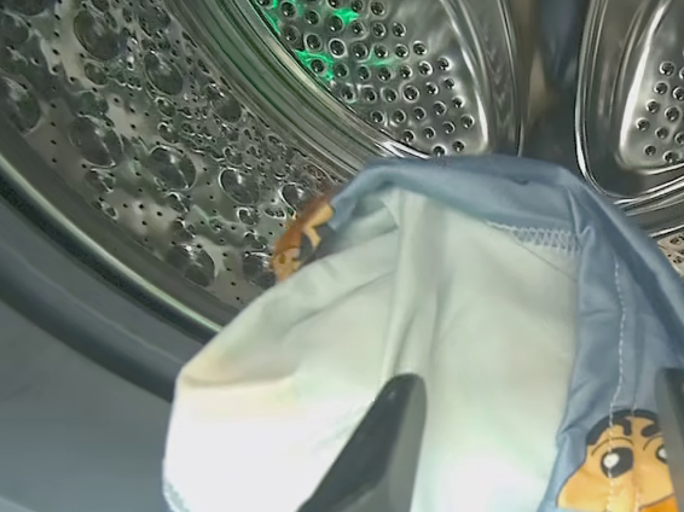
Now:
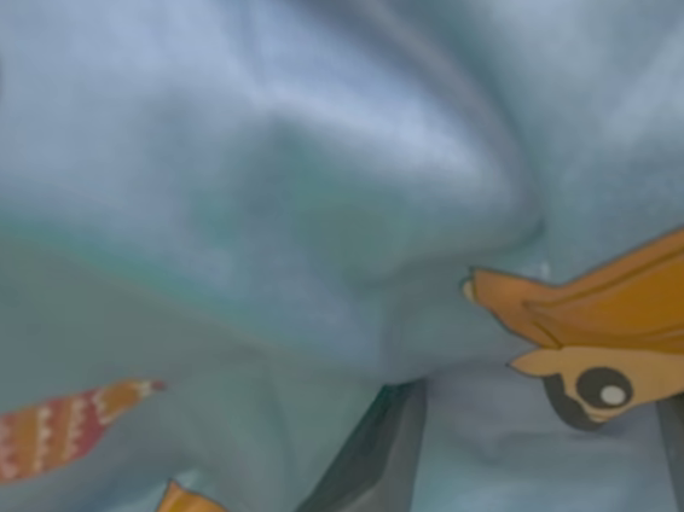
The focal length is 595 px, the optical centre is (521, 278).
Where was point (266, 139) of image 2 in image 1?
out of view
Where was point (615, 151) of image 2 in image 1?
out of view
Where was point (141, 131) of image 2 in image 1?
out of view
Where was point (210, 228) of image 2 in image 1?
out of view
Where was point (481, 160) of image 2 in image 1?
out of view
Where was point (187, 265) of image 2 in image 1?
out of view
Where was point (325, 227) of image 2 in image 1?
out of view
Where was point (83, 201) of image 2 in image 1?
out of view
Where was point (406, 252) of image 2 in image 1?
out of view
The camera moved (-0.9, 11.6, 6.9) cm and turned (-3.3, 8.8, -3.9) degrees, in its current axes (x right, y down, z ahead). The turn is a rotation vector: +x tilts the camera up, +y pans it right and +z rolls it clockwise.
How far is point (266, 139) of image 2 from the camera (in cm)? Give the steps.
In image 1: out of view, so can't triangulate
Depth ≈ 6.3 cm
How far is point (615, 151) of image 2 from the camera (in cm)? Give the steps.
In image 1: out of view, so can't triangulate
Depth ≈ 6.2 cm
